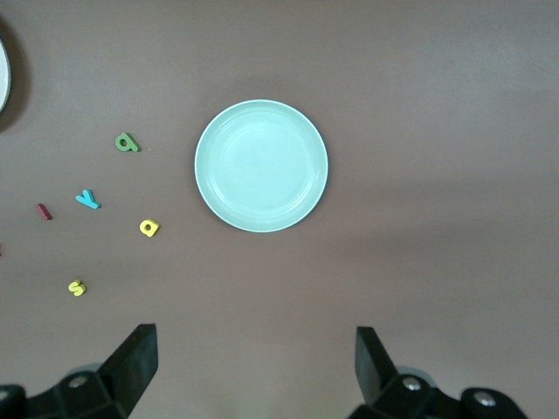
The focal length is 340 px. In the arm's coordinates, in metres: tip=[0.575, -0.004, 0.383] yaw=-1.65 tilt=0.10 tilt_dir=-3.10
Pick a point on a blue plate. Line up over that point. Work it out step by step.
Blue plate: pixel (260, 161)
Spot straight below the gripper: (269, 198)
Gap right in the image ~ -0.012 m
Gap up in the image ~ 0.059 m
Image right, in the arm's axes = (cos(yaw), sin(yaw)) = (cos(-1.65), sin(-1.65)) = (-0.079, -0.997)
Image up, in the arm's axes = (-sin(yaw), cos(yaw)) = (0.997, -0.079)
Move = gap right * image right + gap up * image up = -0.012 * (-0.079, -0.997) + 0.059 * (0.997, -0.079) = (0.060, 0.007) m
Target = tip + move = (0.575, -0.004) + (0.060, 0.007) = (0.635, 0.003) m
Length of the move = sqrt(0.060**2 + 0.007**2) = 0.060 m
Already lined up (within 0.02 m)? 0.060 >= 0.02, so no
